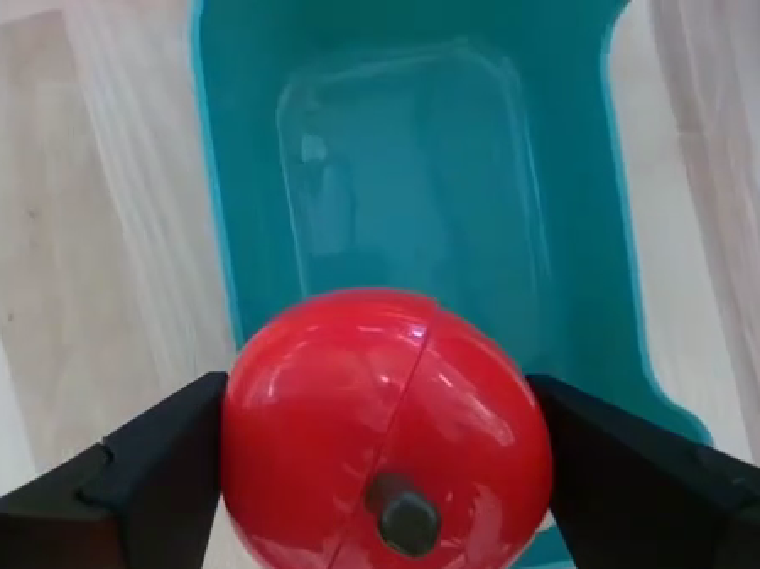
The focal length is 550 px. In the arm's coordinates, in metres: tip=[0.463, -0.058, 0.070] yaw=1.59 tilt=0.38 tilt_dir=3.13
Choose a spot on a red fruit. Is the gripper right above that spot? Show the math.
Red fruit: at (382, 443)
Spot straight below the gripper: (387, 405)
Offset right in the picture ≈ -0.004 m
Offset up in the picture ≈ -0.001 m
Picture right, in the arm's axes = (cos(yaw), sin(yaw)) = (cos(1.59), sin(1.59)) = (-0.019, 1.000)
Picture up, in the arm's axes = (-sin(yaw), cos(yaw)) = (-1.000, -0.019)
Move = offset right · picture right + offset up · picture up = -0.004 · (-0.019, 1.000) + (-0.001) · (-1.000, -0.019) = (0.001, -0.004) m
Target = tip + move = (0.463, -0.058) + (0.001, -0.004) = (0.464, -0.062) m
Distance to move = √(0.001² + (-0.004)²) = 0.004 m
Lined up (within 0.02 m)? 0.004 < 0.02, so yes
